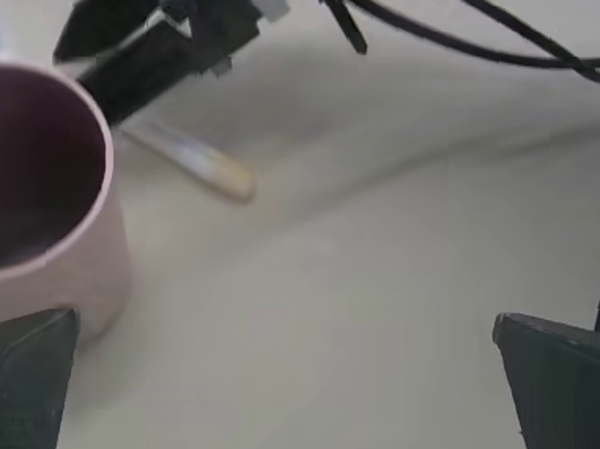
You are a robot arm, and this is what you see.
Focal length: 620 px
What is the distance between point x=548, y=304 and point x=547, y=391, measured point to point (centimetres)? 23.6 centimetres
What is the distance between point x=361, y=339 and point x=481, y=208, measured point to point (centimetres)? 9.3 centimetres
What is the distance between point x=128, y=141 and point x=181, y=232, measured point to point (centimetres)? 5.8 centimetres
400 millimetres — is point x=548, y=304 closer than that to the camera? Yes
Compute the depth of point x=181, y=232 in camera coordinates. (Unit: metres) 0.296 metres
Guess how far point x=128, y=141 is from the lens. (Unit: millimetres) 314 millimetres
